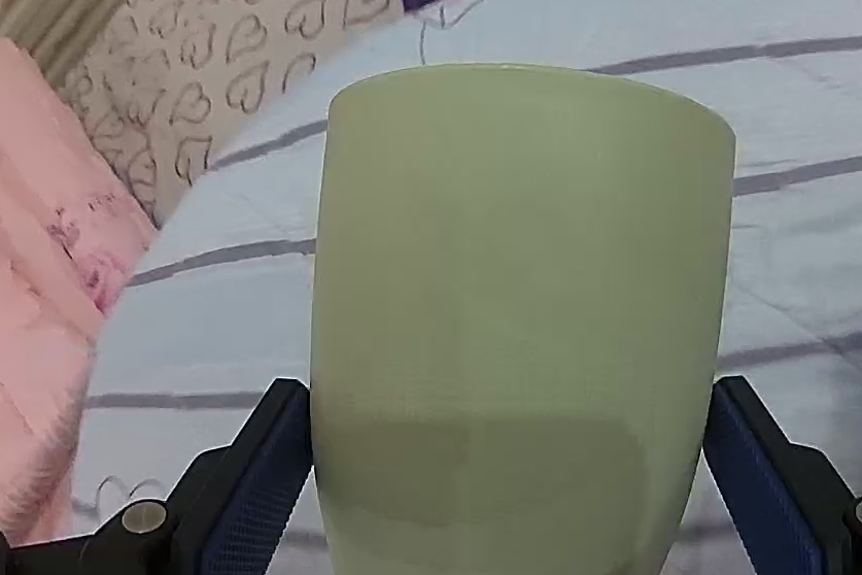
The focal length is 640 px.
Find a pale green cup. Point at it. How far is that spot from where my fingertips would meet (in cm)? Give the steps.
Where the fingertips would meet: at (504, 386), depth ≈ 13.1 cm
Pale green cup: at (527, 233), depth ≈ 8.6 cm
Forward = object depth − fingertip depth = 8.6 − 13.1 = -4.5 cm
Right of the fingertips ≈ 0.3 cm
Down from the fingertips ≈ -3.3 cm
Total distance = √(forward² + right² + down²) = √((-4.5)² + 0.3² + (-3.3)²) = 5.6 cm
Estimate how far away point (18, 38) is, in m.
1.262
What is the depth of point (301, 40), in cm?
92.9
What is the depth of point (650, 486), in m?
0.094
